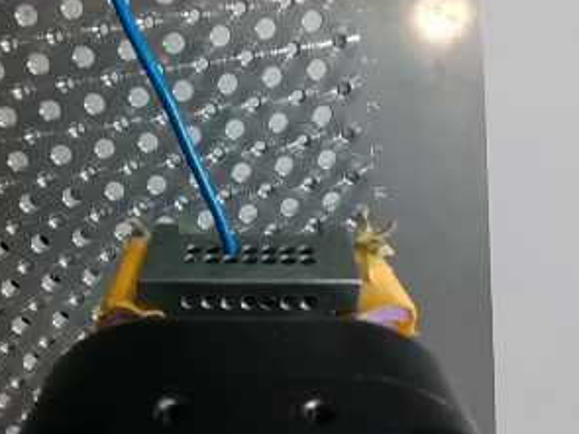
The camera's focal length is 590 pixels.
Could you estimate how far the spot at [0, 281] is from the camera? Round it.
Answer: ~11 inches
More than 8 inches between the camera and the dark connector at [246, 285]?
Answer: no
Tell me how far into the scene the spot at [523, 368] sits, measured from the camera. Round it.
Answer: ~13 inches
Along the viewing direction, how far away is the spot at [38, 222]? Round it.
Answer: ~11 inches
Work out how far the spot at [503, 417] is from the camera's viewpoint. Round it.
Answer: ~13 inches
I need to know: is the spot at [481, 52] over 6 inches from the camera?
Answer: yes
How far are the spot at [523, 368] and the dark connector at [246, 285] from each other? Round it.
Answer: ~10 inches
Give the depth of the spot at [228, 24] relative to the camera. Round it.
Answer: ~10 inches
